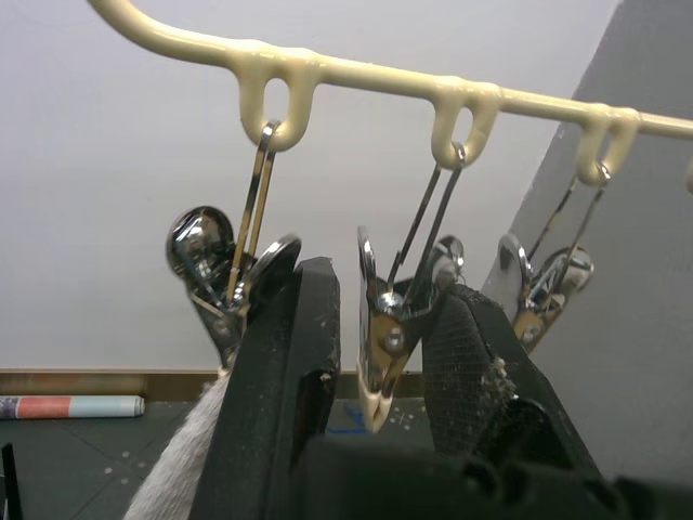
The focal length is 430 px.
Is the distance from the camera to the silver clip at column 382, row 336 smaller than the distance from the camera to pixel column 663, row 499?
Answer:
no
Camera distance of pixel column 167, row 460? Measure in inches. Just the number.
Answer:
3.1
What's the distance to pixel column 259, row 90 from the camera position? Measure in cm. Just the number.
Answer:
9.5
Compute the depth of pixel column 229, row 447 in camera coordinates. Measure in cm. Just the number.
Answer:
6.7
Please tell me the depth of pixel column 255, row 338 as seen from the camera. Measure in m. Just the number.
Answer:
0.071
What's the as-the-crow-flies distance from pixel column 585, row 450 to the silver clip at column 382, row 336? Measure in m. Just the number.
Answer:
0.045
